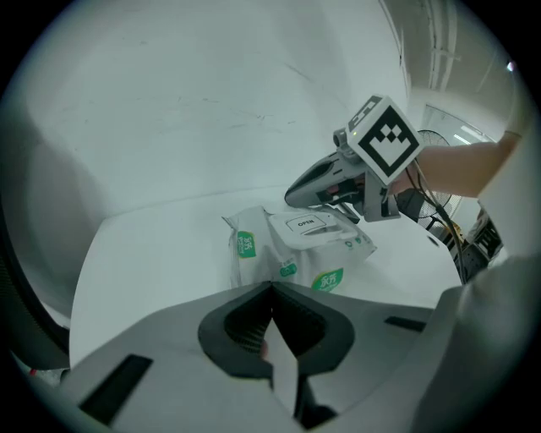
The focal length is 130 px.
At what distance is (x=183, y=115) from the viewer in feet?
0.511

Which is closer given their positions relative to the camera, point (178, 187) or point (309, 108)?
point (178, 187)

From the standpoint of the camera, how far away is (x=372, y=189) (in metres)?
0.126

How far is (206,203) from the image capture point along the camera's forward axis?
0.782 ft

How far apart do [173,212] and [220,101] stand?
0.713 feet

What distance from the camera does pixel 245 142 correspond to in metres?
0.249

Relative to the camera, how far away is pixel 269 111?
0.770 ft

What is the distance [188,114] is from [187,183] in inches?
4.99

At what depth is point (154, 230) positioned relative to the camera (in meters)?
0.158

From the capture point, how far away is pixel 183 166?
0.202 metres

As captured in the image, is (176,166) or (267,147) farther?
(267,147)

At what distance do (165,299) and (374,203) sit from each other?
0.283 meters

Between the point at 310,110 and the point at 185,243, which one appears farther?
the point at 310,110

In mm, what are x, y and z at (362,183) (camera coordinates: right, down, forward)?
(123, -44, 147)

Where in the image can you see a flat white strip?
(284, 371)

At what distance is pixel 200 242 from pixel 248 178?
7.56 inches

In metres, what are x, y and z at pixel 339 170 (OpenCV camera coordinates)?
(0.087, -0.059, 0.145)

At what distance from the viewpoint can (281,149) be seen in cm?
31.1
